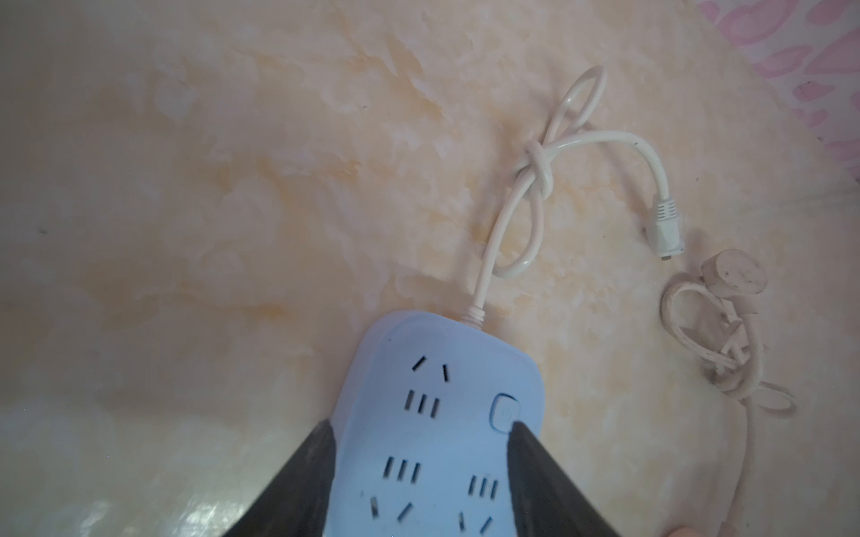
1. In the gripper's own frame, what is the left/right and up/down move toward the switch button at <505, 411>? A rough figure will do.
4 centimetres to the right, 3 centimetres down
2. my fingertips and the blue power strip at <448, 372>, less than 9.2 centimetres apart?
Yes
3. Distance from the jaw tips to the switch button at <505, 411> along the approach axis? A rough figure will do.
4 centimetres
